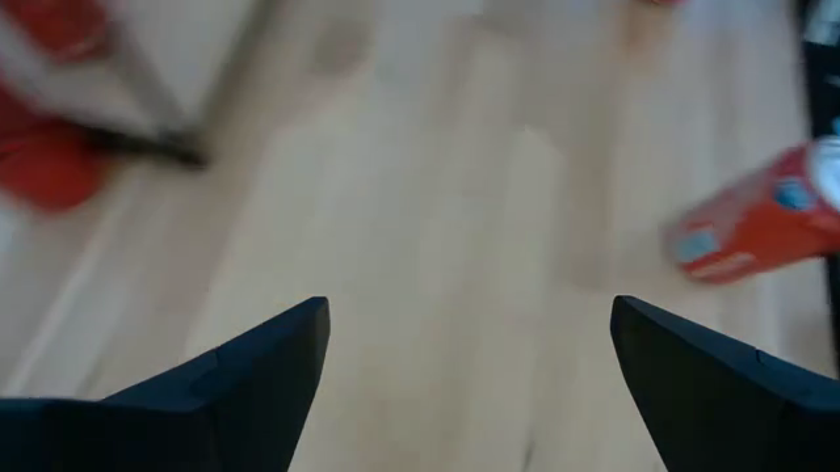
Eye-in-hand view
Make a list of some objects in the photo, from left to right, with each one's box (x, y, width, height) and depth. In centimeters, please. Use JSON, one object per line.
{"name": "red object", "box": [0, 0, 108, 62], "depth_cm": 27.0}
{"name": "red object", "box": [0, 122, 106, 90], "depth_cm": 26.6}
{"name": "black object", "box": [74, 123, 135, 47], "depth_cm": 30.6}
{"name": "red soda can", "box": [665, 136, 175, 147], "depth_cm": 24.2}

